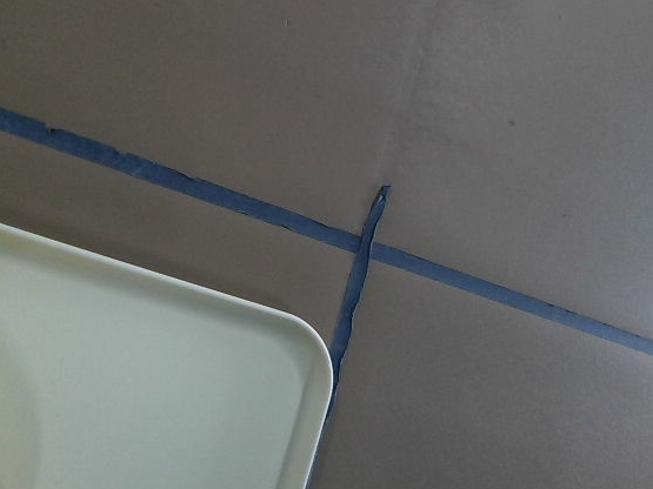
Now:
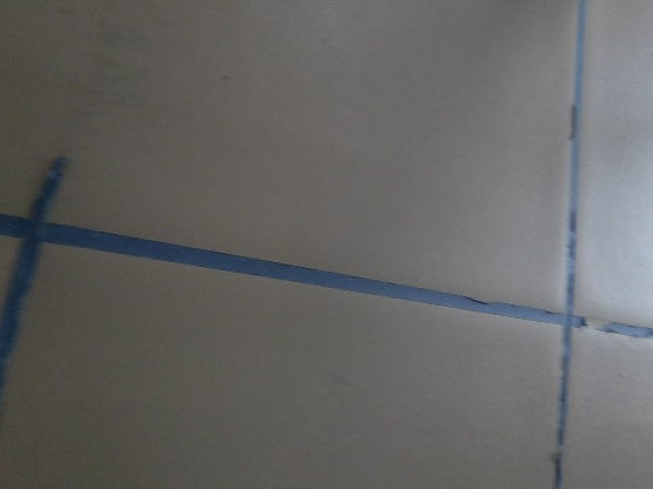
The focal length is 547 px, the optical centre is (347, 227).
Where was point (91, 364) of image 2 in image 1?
[397, 375]
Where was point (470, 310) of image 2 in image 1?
out of view
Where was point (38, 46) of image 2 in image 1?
[378, 86]
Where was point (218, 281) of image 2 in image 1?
[497, 312]
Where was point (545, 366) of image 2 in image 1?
out of view
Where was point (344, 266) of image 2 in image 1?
[598, 312]
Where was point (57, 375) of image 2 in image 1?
[372, 380]
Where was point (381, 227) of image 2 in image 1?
[631, 279]
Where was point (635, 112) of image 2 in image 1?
out of view
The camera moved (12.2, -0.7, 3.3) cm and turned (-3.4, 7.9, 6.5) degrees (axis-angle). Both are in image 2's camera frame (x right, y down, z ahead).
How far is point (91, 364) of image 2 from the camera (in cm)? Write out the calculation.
Match in image 1: (397, 375)
Lens distortion: small
With the camera's turn undone = (397, 375) rotated by (3.4, -7.9, -6.5) degrees = (336, 338)
Parallax in x = 336 − 91 = 245 px
Pixels from centre = 336 − 347 = -11 px
Depth = (focal length × move right − pixels from centre × move ahead) / parallax = (547 × 12.2 − (-11) × 3.3) / 245 = (6673.4 − (-36.3)) / 245 = 6709.7 / 245 = 27.4 cm
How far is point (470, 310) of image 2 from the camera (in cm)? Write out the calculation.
Match in image 1: out of view, so can't triangulate
Depth ≈ 40.6 cm
